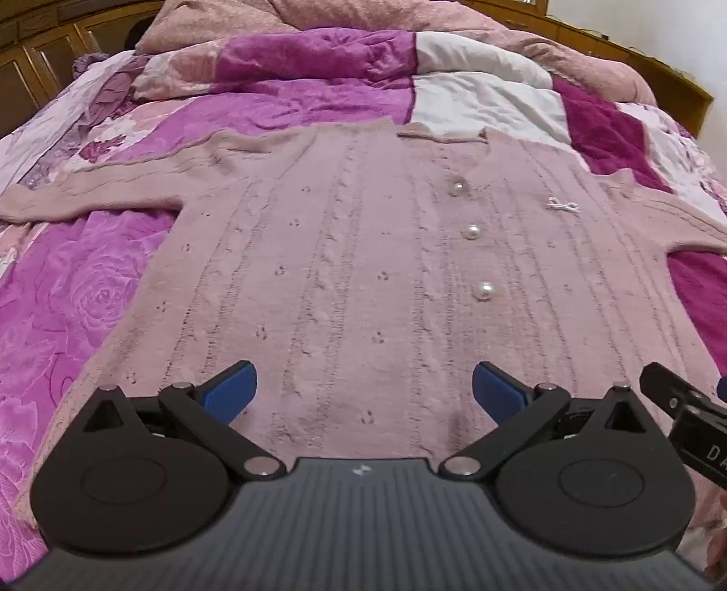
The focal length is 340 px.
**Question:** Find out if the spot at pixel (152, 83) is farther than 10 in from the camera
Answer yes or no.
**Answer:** Yes

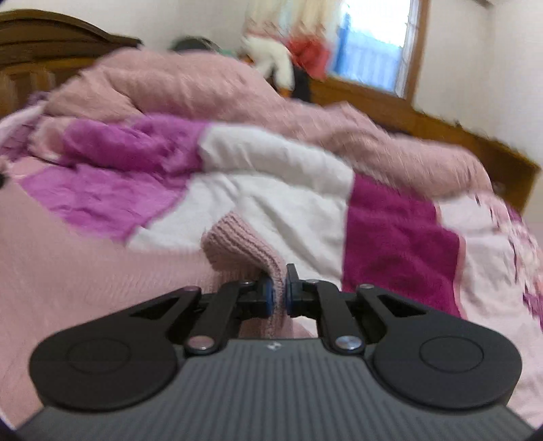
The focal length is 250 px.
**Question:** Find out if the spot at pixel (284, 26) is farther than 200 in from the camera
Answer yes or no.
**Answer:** No

